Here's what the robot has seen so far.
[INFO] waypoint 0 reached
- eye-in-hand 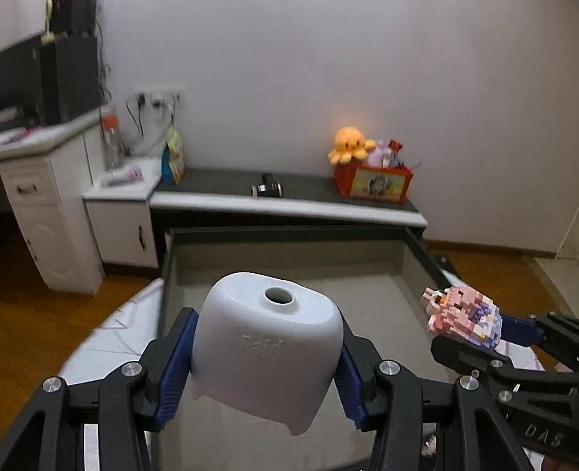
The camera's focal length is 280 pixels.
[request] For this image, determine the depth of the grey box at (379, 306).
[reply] 0.303 meters
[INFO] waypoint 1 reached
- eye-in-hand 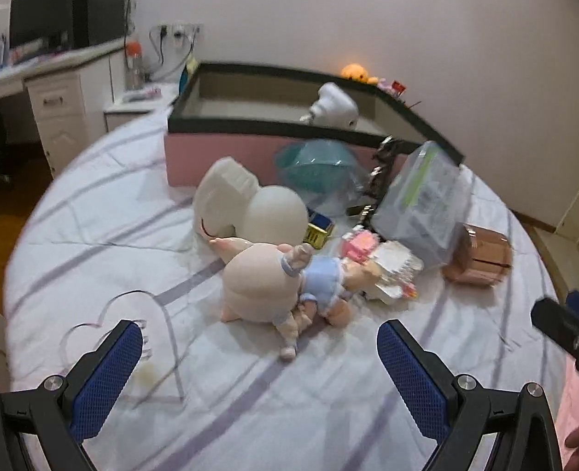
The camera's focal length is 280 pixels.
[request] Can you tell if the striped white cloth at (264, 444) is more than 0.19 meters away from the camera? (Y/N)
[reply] N
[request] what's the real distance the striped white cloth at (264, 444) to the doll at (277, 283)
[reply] 0.074 meters
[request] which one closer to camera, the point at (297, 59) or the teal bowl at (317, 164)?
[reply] The teal bowl at (317, 164)
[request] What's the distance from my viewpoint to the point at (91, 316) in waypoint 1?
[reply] 0.120 meters
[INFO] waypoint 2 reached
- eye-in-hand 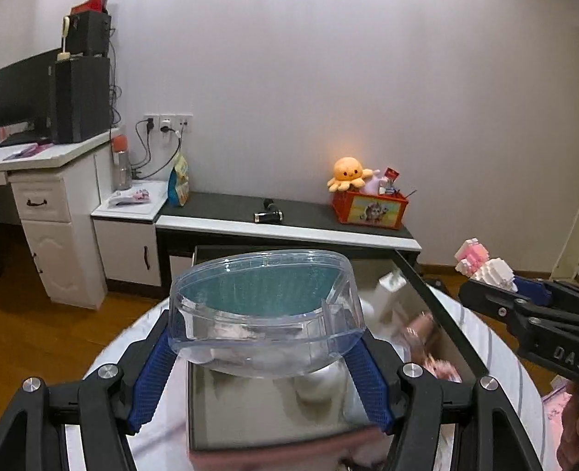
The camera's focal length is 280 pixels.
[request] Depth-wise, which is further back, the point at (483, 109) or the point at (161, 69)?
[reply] The point at (483, 109)
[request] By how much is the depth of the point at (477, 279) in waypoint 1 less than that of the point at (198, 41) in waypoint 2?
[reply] 0.834 meters
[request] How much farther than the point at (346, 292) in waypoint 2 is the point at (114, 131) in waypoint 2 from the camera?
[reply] 0.994 meters
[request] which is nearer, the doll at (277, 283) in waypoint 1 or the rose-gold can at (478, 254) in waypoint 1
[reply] The doll
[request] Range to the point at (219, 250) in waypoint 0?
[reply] 0.294 meters
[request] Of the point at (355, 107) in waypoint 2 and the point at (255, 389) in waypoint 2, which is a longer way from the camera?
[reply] The point at (355, 107) in waypoint 2
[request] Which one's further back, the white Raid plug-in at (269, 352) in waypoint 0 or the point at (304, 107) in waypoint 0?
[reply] The point at (304, 107) in waypoint 0
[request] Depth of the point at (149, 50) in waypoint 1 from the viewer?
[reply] 1.100 meters
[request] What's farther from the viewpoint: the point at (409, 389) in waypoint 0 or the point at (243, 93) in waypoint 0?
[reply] The point at (243, 93) in waypoint 0
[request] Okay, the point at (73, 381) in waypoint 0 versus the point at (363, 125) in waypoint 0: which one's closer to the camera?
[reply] The point at (73, 381) in waypoint 0
